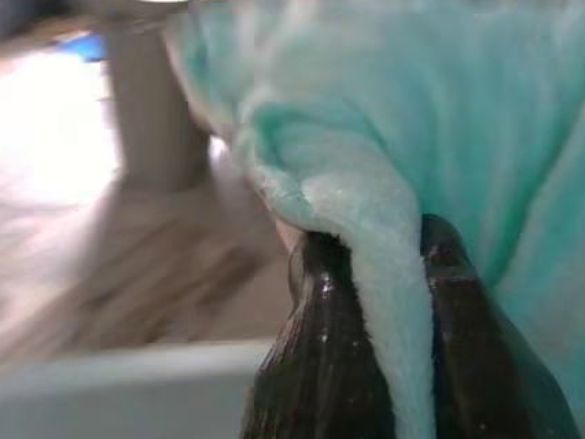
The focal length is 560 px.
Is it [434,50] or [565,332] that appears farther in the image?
[434,50]

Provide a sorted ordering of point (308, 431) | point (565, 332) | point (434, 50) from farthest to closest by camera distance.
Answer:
point (434, 50), point (565, 332), point (308, 431)

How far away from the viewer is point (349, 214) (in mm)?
73

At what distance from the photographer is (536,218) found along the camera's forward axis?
104 millimetres

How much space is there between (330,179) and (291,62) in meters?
0.043

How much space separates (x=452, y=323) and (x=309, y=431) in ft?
0.067

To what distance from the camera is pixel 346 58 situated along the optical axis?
0.357ft

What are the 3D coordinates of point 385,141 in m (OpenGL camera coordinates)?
(0.018, 0.015, -0.106)

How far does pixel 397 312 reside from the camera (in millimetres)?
64

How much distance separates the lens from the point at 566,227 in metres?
0.102

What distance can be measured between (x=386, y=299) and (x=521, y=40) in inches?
3.29

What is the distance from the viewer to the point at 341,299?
67 millimetres

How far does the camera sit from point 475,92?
11.1 cm

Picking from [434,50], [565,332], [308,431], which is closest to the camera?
[308,431]

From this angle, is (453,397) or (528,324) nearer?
(453,397)

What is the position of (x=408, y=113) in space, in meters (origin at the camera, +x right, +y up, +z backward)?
(0.023, 0.021, -0.109)

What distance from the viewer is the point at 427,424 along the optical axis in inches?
2.35

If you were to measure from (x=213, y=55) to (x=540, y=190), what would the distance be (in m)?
0.072

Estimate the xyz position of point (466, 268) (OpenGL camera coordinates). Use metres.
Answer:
(0.023, -0.006, -0.072)

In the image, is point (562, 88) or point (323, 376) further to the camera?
point (562, 88)

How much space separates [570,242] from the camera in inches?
3.99

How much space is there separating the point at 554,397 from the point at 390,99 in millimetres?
65

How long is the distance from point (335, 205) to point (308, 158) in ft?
0.070
